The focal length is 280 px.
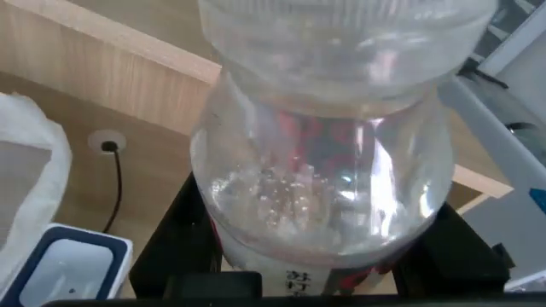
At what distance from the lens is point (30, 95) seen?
1.385 ft

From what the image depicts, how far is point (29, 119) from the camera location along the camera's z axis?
11.89 inches

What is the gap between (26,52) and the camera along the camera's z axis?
0.393 meters

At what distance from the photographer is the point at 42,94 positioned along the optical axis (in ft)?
1.393

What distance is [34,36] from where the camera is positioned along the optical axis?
37.5 centimetres

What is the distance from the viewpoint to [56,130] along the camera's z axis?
339 mm

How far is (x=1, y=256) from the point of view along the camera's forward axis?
9.31 inches

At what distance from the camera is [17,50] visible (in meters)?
0.394

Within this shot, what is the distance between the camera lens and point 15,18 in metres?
0.362
